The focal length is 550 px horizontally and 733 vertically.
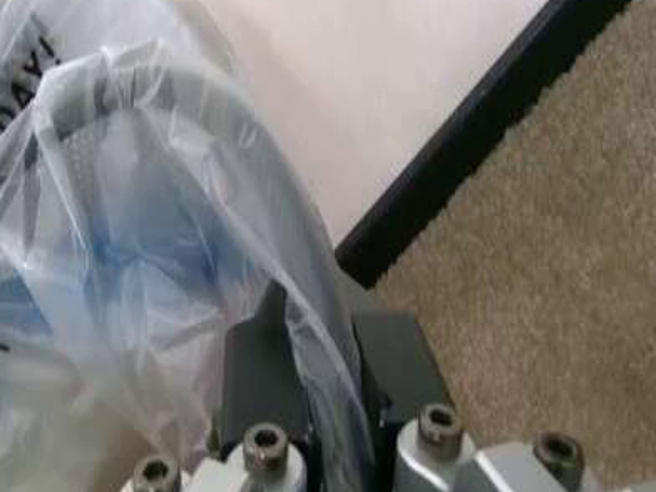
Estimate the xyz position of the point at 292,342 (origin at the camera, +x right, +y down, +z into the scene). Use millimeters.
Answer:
(-7, 14, 107)

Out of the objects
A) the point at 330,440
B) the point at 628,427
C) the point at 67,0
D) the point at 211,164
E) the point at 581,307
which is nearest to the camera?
the point at 330,440

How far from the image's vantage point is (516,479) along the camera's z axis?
79mm

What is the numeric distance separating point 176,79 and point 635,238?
0.35 m

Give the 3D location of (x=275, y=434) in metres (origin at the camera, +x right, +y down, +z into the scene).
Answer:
(-0.009, 0.024, 0.089)

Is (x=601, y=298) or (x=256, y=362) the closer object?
(x=256, y=362)

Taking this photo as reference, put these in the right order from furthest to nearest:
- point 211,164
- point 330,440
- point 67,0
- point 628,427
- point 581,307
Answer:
1. point 581,307
2. point 628,427
3. point 67,0
4. point 211,164
5. point 330,440

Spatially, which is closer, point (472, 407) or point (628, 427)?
point (628, 427)

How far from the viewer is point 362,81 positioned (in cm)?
39.6

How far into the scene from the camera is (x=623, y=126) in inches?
16.35

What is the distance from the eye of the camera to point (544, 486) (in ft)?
0.26

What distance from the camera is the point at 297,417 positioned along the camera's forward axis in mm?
96

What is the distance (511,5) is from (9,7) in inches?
12.89

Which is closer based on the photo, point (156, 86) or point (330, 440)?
point (330, 440)

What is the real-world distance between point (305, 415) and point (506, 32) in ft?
1.24

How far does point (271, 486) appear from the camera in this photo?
8.6cm

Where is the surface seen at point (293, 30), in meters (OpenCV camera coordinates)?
(-0.024, -0.103, 0.358)

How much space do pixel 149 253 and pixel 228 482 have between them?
0.09 m

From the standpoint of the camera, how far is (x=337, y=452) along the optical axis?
100 millimetres

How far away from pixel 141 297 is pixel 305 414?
83 millimetres

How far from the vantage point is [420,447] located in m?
0.09

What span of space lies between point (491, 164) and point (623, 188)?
0.316 ft

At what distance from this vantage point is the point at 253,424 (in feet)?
0.30
